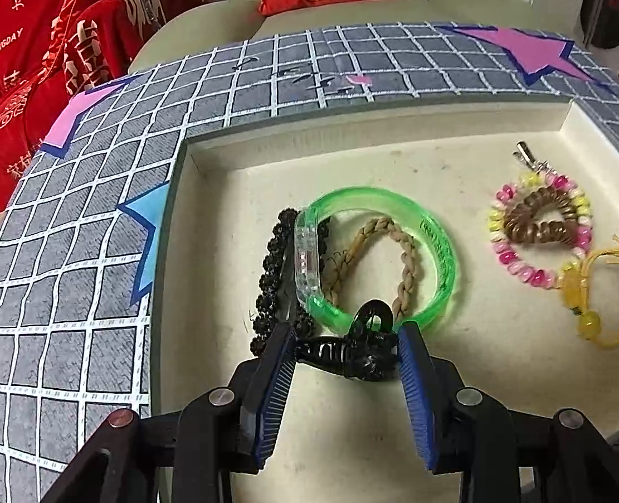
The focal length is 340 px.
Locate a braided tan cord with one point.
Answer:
(377,261)

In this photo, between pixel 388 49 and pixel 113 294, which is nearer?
pixel 113 294

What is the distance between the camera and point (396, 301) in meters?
0.15

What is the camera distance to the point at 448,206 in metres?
0.18

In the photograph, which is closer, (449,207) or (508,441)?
(508,441)

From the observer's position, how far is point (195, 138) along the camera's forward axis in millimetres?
196

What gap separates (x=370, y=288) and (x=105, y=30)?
0.84m

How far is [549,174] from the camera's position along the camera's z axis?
16.0cm

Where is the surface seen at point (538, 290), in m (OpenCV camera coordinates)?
(0.115, 0.021, 0.146)

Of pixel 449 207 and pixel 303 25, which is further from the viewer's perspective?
pixel 303 25

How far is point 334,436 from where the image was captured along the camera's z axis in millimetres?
126

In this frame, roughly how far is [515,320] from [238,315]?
13.3 cm

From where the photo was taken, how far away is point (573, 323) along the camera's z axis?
13.3cm

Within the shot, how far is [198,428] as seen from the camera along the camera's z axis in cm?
6.9

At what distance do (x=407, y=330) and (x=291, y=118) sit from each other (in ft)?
0.47

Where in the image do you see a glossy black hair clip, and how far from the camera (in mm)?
[349, 356], 123 mm

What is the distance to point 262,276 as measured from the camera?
16.3 centimetres

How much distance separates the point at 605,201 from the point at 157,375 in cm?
28.2

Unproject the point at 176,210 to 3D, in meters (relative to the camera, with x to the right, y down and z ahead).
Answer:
(-0.071, -0.021, 0.173)
